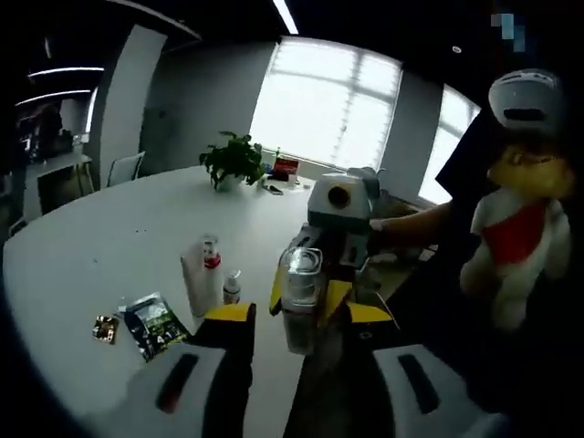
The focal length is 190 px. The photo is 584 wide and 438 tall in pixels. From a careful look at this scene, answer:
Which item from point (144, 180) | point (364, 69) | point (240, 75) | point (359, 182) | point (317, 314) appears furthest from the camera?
point (240, 75)

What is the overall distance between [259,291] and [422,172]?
2537mm

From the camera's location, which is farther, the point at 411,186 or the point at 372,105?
the point at 411,186

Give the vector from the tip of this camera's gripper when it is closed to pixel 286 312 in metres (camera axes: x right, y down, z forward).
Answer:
(-0.004, 0.019, 0.005)

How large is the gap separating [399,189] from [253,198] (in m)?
1.998

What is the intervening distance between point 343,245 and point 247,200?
0.873 metres

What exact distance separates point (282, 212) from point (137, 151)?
9.430ft

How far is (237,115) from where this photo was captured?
2340mm

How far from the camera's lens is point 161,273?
0.394m

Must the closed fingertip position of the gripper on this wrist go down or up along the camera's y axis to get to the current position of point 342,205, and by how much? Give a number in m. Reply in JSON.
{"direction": "up", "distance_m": 0.065}

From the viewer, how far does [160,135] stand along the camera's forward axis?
2556mm

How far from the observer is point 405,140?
2.022 m

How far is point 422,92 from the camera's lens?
5.640 ft

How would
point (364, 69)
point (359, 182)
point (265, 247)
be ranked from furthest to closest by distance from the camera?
1. point (364, 69)
2. point (265, 247)
3. point (359, 182)

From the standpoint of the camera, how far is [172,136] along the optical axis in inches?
100.11

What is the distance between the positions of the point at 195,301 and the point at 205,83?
3.178 metres

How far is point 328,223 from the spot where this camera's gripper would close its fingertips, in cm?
12.3

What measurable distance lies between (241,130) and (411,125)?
2303mm

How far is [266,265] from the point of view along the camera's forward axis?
21.77 inches

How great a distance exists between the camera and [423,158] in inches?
79.97

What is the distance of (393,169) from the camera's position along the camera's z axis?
2.175 metres

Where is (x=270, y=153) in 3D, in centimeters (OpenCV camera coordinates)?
(-32.5, -83.8, 239.8)

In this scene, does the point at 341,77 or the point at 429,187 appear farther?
the point at 429,187

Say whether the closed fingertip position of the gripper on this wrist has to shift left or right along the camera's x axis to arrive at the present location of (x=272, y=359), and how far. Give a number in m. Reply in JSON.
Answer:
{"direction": "left", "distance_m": 0.041}

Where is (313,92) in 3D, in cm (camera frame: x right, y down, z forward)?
(23.3, -162.9, 211.0)

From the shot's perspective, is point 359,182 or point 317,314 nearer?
point 317,314

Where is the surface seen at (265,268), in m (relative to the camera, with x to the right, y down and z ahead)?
(-0.086, 0.147, 0.542)
